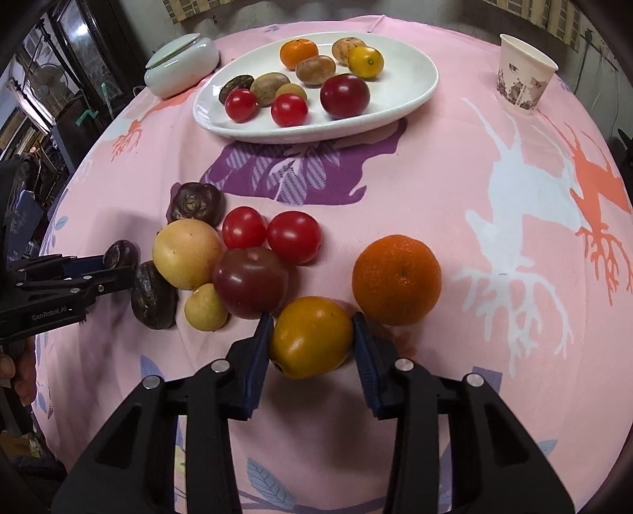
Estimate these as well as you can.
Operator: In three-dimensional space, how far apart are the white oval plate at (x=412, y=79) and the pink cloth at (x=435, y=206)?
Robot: 6.2 in
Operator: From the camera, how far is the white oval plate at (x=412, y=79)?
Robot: 7.3 in
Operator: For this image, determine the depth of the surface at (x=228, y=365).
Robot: 3.0 in
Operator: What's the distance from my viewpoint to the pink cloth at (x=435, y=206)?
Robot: 5.7 in
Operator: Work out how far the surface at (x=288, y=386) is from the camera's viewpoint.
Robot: 4.7 in
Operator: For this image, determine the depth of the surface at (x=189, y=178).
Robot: 7.6 in
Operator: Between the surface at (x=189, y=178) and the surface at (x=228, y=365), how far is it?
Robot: 7.1 in
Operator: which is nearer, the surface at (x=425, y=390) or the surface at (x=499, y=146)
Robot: the surface at (x=425, y=390)
